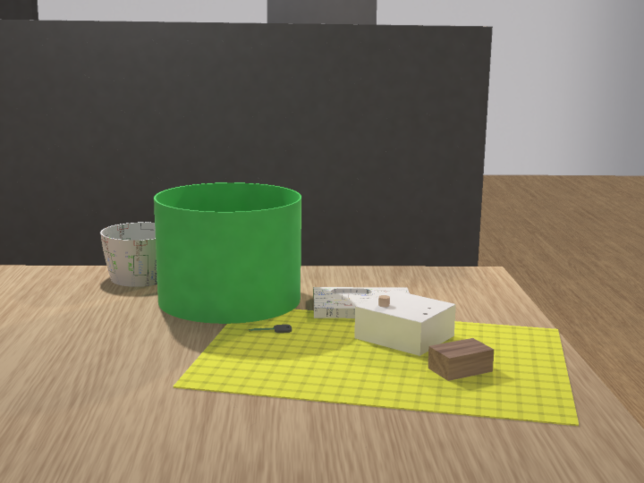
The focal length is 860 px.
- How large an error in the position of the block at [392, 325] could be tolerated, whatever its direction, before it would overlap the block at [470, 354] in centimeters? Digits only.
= 3.2
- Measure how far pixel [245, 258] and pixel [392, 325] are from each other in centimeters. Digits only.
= 19.3
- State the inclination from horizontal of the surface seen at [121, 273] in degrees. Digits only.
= 79
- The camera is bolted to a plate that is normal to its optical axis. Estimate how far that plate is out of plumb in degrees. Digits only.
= 15
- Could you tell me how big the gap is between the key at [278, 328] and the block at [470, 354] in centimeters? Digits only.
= 18.0
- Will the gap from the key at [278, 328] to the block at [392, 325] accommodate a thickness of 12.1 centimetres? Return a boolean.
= False
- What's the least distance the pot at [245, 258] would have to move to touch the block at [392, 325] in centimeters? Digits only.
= 11.4
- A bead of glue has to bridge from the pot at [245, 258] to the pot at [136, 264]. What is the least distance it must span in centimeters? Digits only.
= 2.1
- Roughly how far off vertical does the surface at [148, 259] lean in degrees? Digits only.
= 9
